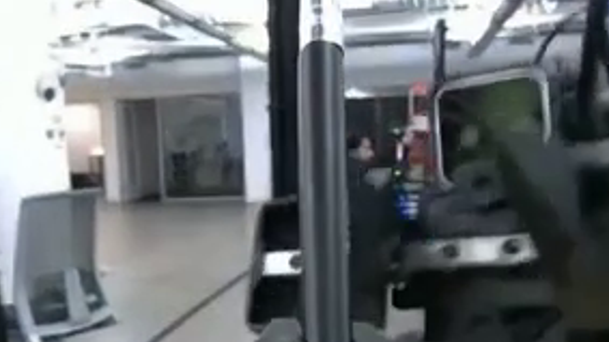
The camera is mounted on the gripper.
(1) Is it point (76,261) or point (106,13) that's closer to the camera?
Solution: point (76,261)
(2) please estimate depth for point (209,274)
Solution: 17.0ft
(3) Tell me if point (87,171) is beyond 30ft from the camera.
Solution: no
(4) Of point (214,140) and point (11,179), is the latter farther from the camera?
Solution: no
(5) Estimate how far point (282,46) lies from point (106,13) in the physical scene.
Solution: 16.0ft
